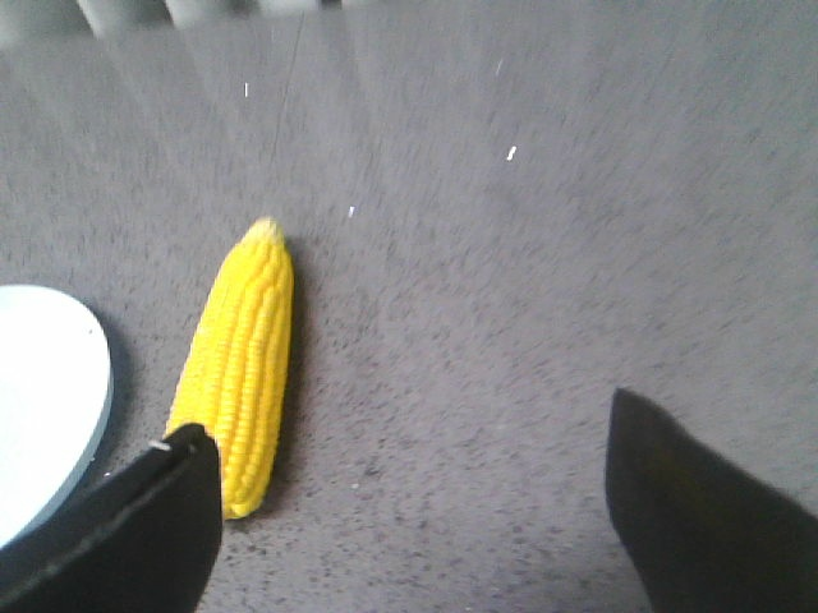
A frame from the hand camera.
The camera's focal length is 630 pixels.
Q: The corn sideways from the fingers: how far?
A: left: 3.3 inches
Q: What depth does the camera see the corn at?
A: 11.7 inches
